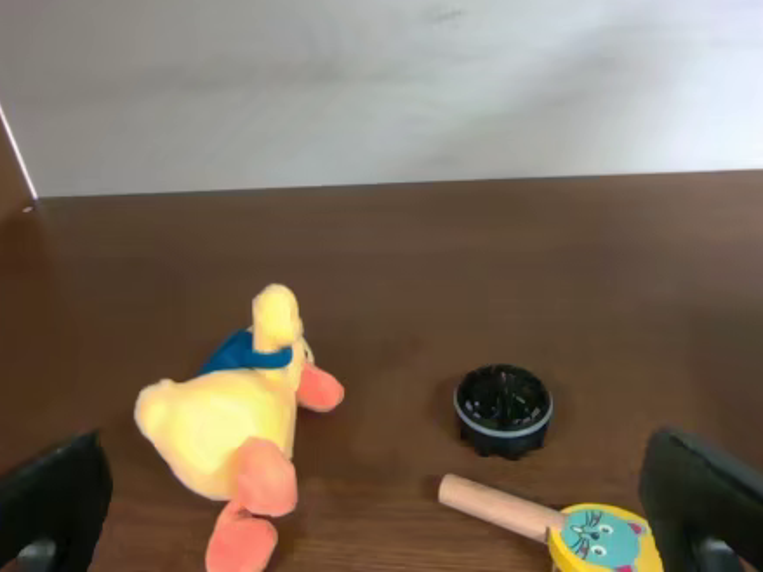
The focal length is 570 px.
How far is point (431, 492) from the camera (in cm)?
28.7
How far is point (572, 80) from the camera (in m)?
0.553
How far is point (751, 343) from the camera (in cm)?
35.5
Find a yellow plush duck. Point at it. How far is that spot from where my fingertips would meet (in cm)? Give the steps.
Where the fingertips would meet: pixel (374, 460), depth ≈ 9.5 cm
Yellow plush duck: pixel (216, 421), depth ≈ 26.7 cm
Ahead = object depth − fingertip depth = 26.7 − 9.5 = 17.2 cm
Right of the fingertips ≈ -7.7 cm
Down from the fingertips ≈ 4.3 cm
Total distance = √(ahead² + right² + down²) = √(17.2² + (-7.7)² + 4.3²) = 19.3 cm
